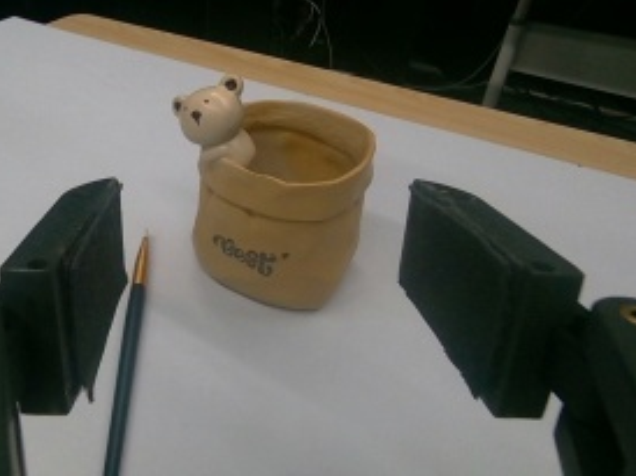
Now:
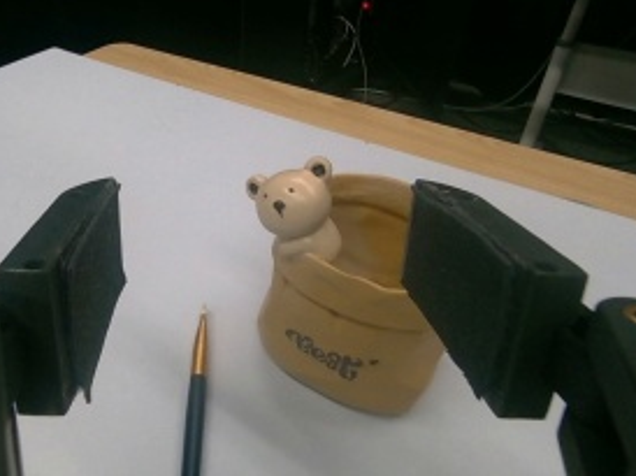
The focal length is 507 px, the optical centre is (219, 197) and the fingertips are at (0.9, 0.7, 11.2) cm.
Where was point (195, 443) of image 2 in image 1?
[132, 336]
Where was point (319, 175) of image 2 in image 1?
[231, 89]
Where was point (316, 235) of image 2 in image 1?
[231, 143]
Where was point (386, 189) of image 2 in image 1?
[301, 113]
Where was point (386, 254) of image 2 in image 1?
[305, 174]
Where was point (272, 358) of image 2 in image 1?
[204, 268]
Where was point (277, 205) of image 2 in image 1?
[194, 114]
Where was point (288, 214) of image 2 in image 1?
[204, 122]
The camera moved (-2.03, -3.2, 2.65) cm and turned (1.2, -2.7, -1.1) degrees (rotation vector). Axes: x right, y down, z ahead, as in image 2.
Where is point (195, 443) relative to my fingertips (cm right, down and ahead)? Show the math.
In image 1: (132, 336)
Lens distortion: small
Without the rotation = (132, 336) rotated by (-1.2, 2.7, 1.1) degrees = (153, 345)
Disparity in y = 345 - 443 = -98 px
Pixels from centre = 345 - 197 = 148 px
Depth = (focal length × move down - pixels from centre × move ahead) / disparity = (507 × (-3.2) - 148 × 2.65) / (-98) = (-1622.4 - 392.2) / (-98) = -2014.6 / (-98) = 20.6 cm
Right of the camera = (x - centre x) × depth / focal length = (195 - 219) × 20.6 / 507 = -1.0 cm
Down from the camera = (y - centre y) × depth / focal length = (443 - 197) × 20.6 / 507 = 10.0 cm
Offset = (right, down, depth) - fingertips = (-1.0, 10.0, 20.6) - (0.9, 0.7, 11.2) = (-1.9, 9.3, 9.4) cm
Between the fingers? no
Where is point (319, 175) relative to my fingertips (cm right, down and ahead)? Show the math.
In image 1: (231, 89)
Lens distortion: small
Without the rotation = (231, 89) rotated by (-1.2, 2.7, 1.1) degrees = (257, 100)
Disparity in y = 100 - 175 = -75 px
Pixels from centre = 100 - 197 = -97 px
Depth = (focal length × move down - pixels from centre × move ahead) / disparity = (507 × (-3.2) - (-97) × 2.65) / (-75) = (-1622.4 - (-257.05)) / (-75) = -1365.35 / (-75) = 18.2 cm
Right of the camera = (x - centre x) × depth / focal length = (319 - 219) × 18.2 / 507 = 3.6 cm
Down from the camera = (y - centre y) × depth / focal length = (175 - 197) × 18.2 / 507 = -0.8 cm
Offset = (right, down, depth) - fingertips = (3.6, -0.8, 18.2) - (0.9, 0.7, 11.2) = (2.7, -1.5, 7.0) cm
Between the fingers? no
